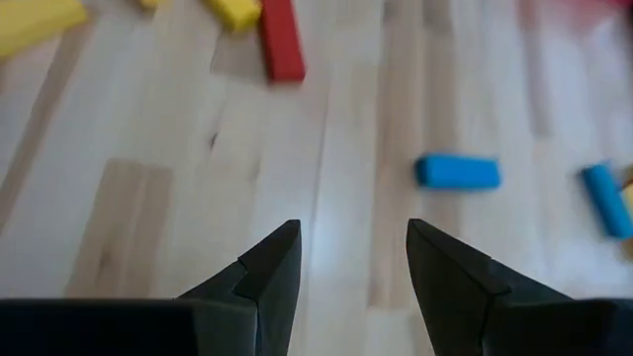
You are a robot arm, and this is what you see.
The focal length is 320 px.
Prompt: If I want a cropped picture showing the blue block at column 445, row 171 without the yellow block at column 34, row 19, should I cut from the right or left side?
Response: left

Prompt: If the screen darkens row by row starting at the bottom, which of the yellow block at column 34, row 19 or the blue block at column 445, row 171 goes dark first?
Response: the blue block

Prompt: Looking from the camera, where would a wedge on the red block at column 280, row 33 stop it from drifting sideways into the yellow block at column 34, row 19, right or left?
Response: left

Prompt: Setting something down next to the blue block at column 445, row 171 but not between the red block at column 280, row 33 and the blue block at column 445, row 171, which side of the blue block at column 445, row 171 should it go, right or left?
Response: right

